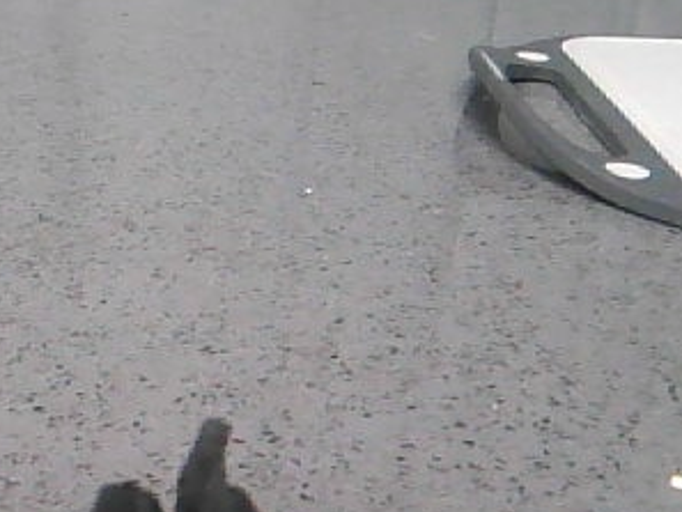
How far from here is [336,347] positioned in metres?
0.303

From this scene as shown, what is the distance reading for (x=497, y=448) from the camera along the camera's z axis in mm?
267

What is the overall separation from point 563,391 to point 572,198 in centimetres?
13.6

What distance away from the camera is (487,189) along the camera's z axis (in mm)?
419

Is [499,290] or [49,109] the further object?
[49,109]

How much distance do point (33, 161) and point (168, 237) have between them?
0.271 feet

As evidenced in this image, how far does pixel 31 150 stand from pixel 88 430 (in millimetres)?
192

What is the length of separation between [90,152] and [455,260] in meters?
0.150

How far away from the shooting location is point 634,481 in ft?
0.856

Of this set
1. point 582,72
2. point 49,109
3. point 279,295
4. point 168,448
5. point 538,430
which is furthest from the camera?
point 582,72

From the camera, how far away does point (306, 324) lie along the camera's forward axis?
1.027ft

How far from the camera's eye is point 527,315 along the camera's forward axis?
330mm

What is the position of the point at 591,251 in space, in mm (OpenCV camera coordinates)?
(79, -1, 376)

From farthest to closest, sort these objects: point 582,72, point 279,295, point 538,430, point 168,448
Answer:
1. point 582,72
2. point 279,295
3. point 538,430
4. point 168,448

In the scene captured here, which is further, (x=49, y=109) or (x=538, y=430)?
(x=49, y=109)

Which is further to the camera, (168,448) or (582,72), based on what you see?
(582,72)

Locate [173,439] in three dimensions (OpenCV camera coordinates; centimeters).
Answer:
(-3.8, 4.2, 25.5)

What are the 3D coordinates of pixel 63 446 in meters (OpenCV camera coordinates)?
(-0.063, 0.043, 0.248)

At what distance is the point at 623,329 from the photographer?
0.328m

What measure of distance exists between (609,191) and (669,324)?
0.088 m

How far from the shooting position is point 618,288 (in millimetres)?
352

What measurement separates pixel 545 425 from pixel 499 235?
113 millimetres

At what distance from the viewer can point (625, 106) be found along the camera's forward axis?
1.633 ft
